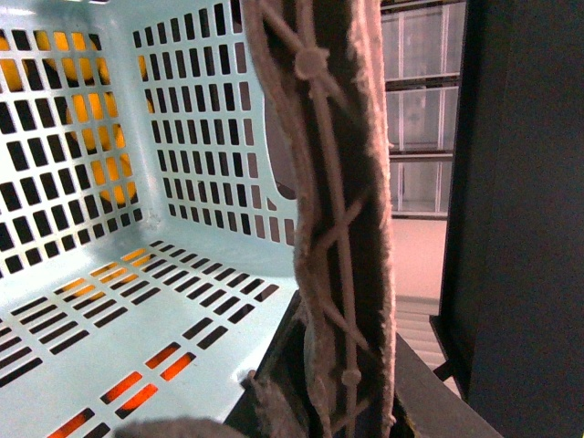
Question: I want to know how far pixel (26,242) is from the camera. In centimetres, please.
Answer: 28.1 centimetres or so.

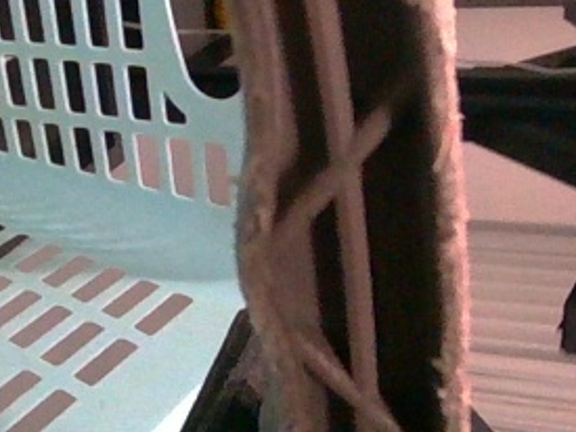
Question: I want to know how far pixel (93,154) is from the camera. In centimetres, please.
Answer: 31.8 centimetres or so.

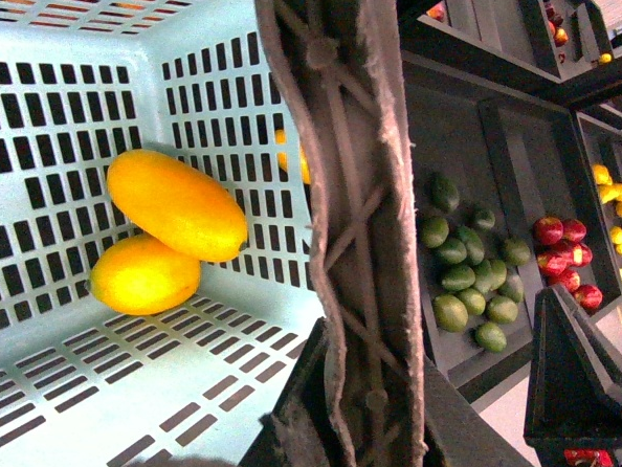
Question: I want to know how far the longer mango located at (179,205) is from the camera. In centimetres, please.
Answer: 28.1 centimetres or so.

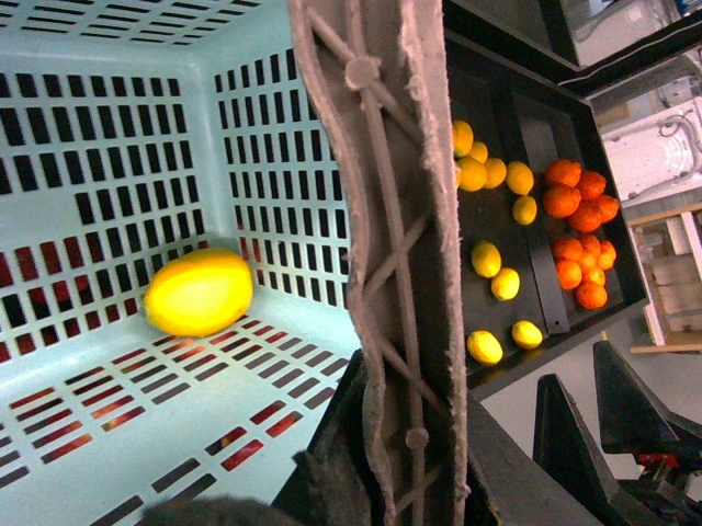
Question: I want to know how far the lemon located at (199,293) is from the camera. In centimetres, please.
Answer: 30.1 centimetres or so.

